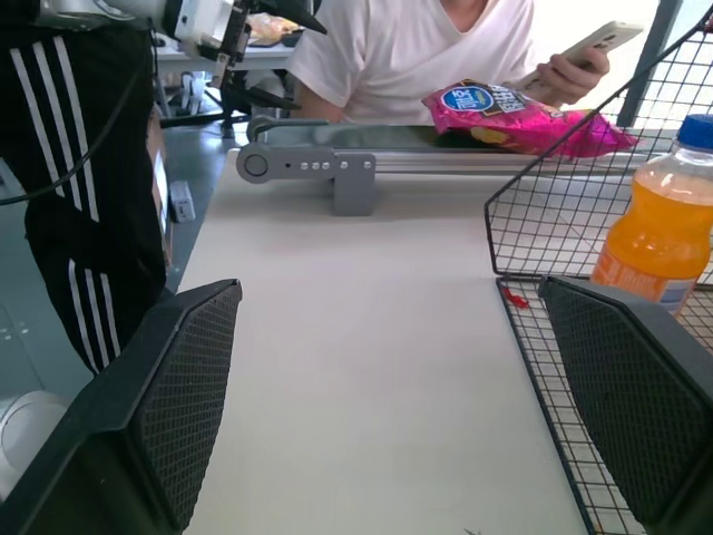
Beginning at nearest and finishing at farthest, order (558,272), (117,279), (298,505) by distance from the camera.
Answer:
(298,505), (558,272), (117,279)

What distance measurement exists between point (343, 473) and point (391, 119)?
73.2cm

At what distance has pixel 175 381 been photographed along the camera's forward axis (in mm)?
65

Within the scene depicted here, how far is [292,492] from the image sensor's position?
230 mm

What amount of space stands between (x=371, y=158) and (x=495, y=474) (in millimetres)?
318

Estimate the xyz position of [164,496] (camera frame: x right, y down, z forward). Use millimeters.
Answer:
(-27, 33, 62)

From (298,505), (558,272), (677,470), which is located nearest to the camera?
(677,470)

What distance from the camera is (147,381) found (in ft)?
0.198

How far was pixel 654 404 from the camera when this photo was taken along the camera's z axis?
0.211 ft

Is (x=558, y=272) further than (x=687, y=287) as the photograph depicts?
Yes

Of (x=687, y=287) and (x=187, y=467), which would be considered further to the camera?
(x=687, y=287)

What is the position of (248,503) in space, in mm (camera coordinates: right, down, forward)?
(-53, 122, 224)

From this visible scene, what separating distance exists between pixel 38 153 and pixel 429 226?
24.80 inches

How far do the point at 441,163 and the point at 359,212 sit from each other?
0.341 feet

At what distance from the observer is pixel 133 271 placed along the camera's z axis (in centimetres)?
87.6

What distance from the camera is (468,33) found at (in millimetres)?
782

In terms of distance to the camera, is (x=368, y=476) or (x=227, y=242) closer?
(x=368, y=476)

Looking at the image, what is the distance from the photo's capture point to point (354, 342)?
324mm

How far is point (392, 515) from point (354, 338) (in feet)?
0.427

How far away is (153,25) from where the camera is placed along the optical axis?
40.1 centimetres

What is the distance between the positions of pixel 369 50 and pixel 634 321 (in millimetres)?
813

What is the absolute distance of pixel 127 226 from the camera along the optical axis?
81.9cm

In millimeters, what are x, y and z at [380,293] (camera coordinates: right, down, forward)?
(24, 23, 373)
